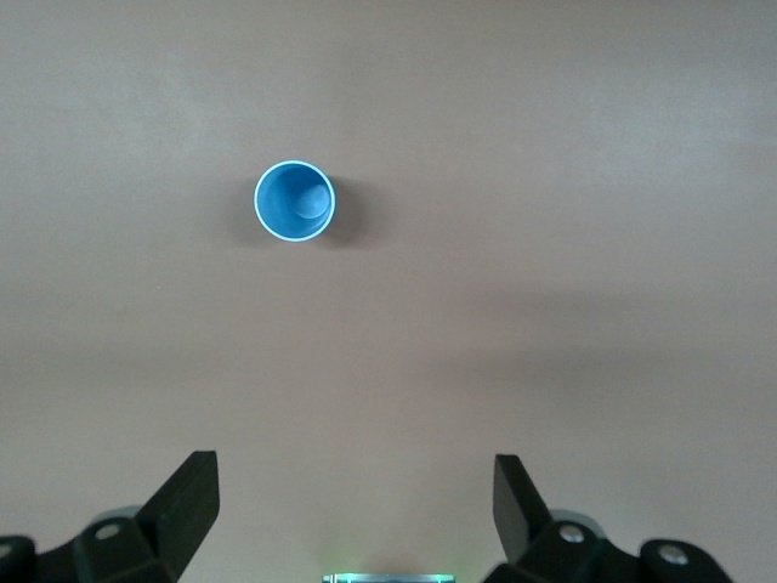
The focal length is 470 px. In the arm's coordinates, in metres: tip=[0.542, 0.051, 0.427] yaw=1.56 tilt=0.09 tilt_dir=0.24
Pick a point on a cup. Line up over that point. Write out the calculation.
Cup: at (295, 193)
Where the gripper would land: (371, 273)
Gap right in the picture ≈ -0.088 m
Gap up in the picture ≈ 0.097 m
Picture right, in the arm's axes = (cos(yaw), sin(yaw)) = (cos(1.56), sin(1.56)) = (0.011, 1.000)
Picture up, in the arm's axes = (-sin(yaw), cos(yaw)) = (-1.000, 0.011)
Move = gap right × picture right + gap up × picture up = -0.088 × (0.011, 1.000) + 0.097 × (-1.000, 0.011) = (-0.098, -0.087) m
Target = tip + move = (0.542, 0.051) + (-0.098, -0.087) = (0.444, -0.036) m
Distance to move = √((-0.098)² + (-0.087)²) = 0.131 m
Already lined up (within 0.02 m)? 0.131 ≥ 0.02, so no
